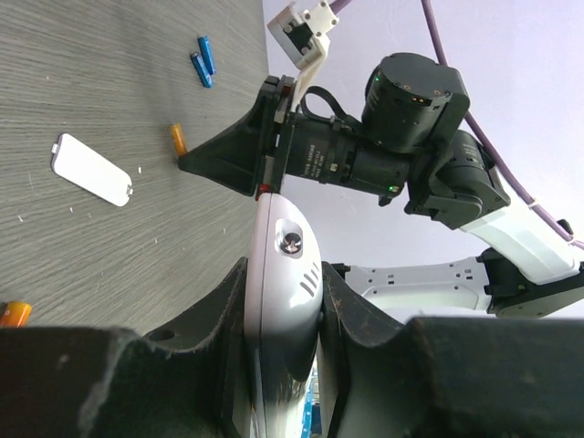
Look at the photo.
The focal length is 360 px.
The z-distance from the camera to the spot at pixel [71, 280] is 21.7 cm.
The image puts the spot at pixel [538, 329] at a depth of 3.3 cm.
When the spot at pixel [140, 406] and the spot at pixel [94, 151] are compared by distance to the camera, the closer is the spot at pixel [140, 406].
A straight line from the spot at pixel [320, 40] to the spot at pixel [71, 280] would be 23.3 cm long.
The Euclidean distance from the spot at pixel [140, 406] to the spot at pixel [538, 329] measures 4.2 cm.
